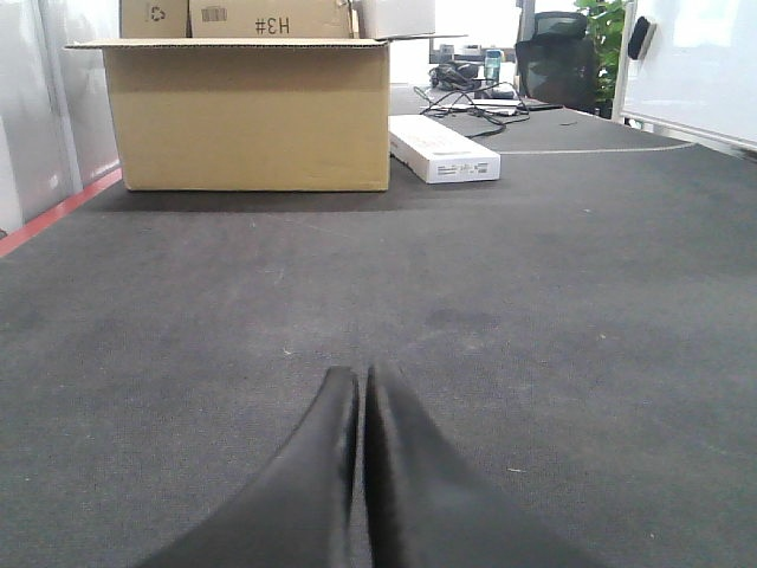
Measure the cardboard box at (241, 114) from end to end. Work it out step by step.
Actual span ≈ 44.1 cm
Edges: (112, 114), (387, 114)
Apparent span = 387 − 112 = 275 px
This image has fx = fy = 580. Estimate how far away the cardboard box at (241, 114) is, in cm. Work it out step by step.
Depth = focal length × actual span ÷ apparent span = 580 × 44.1 ÷ 275 = 93.0 cm
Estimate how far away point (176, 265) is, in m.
0.687
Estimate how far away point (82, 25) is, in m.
1.113
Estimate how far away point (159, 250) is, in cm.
73.6
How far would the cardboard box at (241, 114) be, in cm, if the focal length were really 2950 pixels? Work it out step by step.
Depth = focal length × actual span ÷ apparent span = 2950 × 44.1 ÷ 275 = 473.1 cm
